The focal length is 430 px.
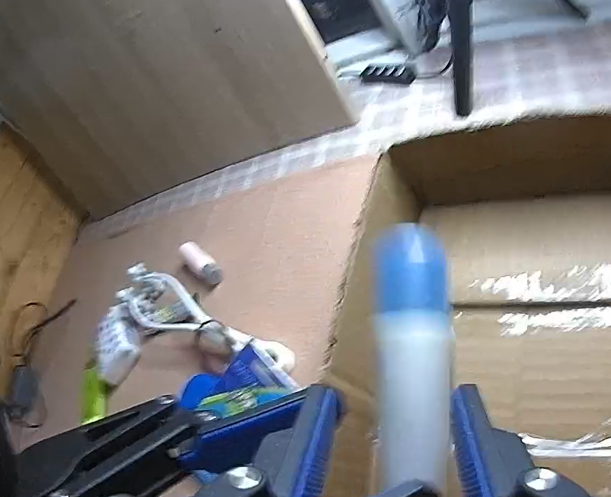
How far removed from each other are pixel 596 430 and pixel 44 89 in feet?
2.422

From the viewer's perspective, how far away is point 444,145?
25.7 centimetres

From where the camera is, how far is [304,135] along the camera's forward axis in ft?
1.506

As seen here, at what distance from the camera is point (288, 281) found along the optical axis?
35.5cm

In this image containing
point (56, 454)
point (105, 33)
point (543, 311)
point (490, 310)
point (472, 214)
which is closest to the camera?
point (56, 454)

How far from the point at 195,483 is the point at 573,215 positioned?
0.340m

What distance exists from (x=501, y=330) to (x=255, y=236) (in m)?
0.256

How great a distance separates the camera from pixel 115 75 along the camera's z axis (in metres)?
0.477

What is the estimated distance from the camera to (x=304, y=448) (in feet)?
0.293

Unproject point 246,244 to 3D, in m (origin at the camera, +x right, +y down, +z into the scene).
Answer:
(-0.058, -0.004, 0.418)

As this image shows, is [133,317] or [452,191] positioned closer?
[452,191]

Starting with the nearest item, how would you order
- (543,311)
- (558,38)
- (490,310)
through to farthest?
(543,311) → (490,310) → (558,38)

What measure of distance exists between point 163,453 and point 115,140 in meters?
0.541

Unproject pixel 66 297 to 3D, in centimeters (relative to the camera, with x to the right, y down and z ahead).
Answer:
(-41.9, 7.3, 66.4)

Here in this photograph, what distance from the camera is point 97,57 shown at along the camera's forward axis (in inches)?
18.20

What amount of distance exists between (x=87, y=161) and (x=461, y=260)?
602mm

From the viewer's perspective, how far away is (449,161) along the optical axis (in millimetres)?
265

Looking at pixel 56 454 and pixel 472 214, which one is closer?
pixel 56 454

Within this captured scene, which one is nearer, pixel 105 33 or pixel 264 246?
pixel 264 246

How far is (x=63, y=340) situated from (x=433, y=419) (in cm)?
63.1

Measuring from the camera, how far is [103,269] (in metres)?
0.612

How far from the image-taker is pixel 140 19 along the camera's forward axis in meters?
0.405

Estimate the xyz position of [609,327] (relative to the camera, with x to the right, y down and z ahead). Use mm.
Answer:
(160, 40, 185)
